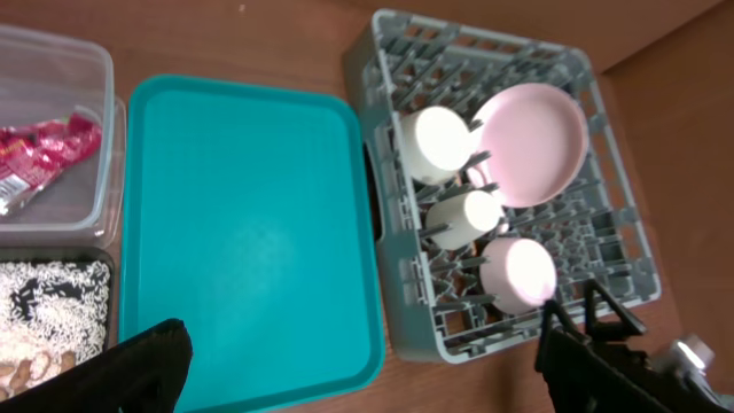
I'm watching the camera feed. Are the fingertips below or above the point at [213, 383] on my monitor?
above
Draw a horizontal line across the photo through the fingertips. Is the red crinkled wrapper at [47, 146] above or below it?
above
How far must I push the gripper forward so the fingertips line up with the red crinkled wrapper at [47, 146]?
~300 millimeters
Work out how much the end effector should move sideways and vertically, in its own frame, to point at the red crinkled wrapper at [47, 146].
333 millimeters left and 39 millimeters down
